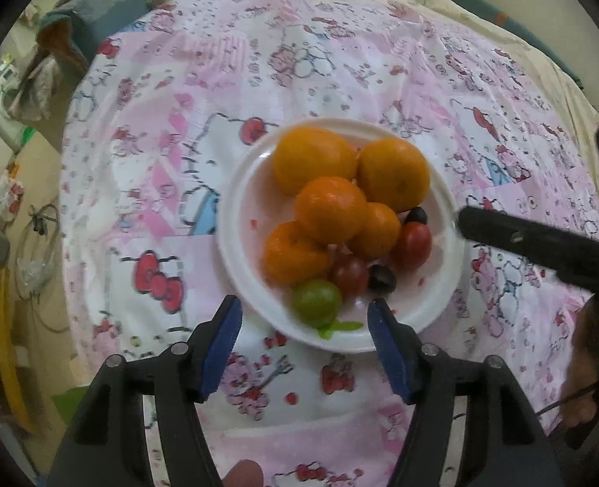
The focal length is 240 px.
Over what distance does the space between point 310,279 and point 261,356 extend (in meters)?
0.062

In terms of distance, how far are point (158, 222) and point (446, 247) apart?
232 millimetres

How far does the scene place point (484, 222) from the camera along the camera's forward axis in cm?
9.6

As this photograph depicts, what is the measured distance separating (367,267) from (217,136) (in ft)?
0.588

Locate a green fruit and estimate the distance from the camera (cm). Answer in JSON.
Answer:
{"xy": [316, 301], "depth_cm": 14.5}

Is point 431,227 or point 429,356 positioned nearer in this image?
point 429,356

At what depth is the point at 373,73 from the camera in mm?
270

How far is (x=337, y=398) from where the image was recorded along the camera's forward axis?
147 mm

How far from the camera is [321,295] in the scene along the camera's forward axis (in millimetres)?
145

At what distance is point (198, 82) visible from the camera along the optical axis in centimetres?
22.1

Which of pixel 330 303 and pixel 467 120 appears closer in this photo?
pixel 330 303

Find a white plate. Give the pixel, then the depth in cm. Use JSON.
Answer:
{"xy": [244, 192], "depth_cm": 18.0}

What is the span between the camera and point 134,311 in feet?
0.449

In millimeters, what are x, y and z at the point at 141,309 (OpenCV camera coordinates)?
(-110, 46, 138)

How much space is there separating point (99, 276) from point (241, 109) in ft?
0.688

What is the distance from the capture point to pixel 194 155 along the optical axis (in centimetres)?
19.2

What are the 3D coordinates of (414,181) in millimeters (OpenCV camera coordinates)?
(85, -46, 161)

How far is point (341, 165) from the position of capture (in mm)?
163

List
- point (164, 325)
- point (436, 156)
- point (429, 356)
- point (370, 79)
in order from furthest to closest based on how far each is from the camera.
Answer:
point (370, 79), point (436, 156), point (164, 325), point (429, 356)
